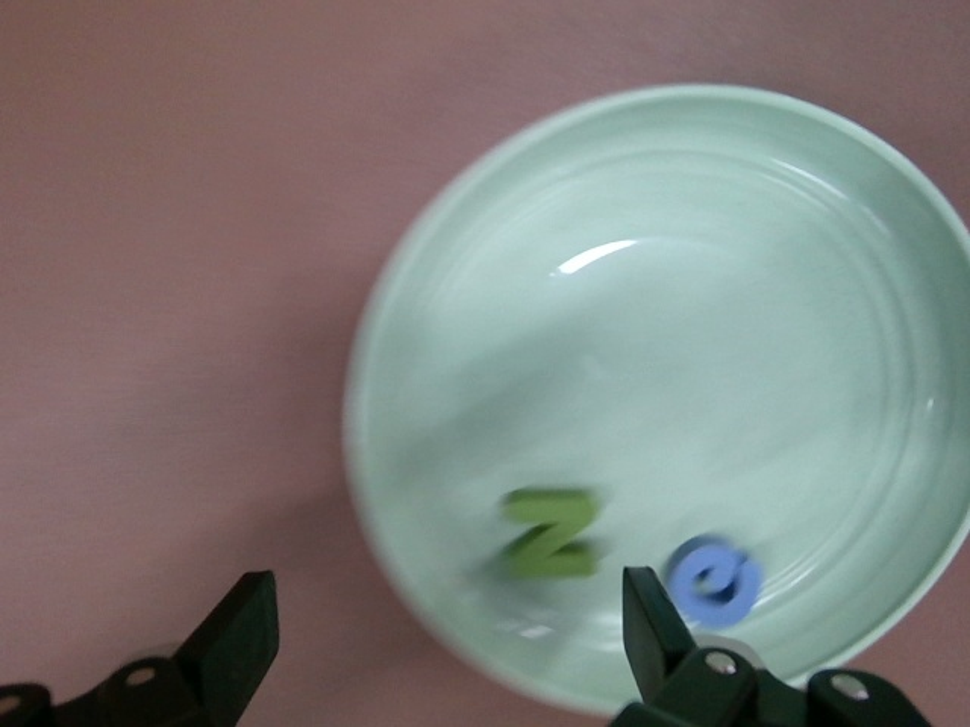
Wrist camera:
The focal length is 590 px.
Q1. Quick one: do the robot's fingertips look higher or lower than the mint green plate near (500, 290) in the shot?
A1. Lower.

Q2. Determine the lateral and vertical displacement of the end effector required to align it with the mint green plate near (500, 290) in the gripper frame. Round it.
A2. 2 centimeters to the right, 8 centimeters up.

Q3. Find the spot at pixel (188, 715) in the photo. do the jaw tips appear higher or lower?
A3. Higher.

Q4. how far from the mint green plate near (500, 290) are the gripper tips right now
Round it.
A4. 9 centimeters.

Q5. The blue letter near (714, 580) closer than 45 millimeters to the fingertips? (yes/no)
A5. No.

